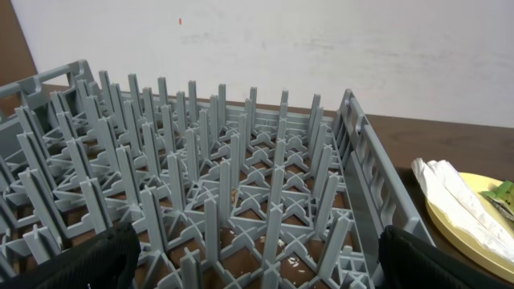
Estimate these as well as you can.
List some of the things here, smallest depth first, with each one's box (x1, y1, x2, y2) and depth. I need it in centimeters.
1. yellow plate: [426, 173, 514, 283], 27.8 cm
2. gray plastic dish rack: [0, 60, 434, 288], 32.2 cm
3. white napkin: [411, 158, 514, 263], 33.9 cm

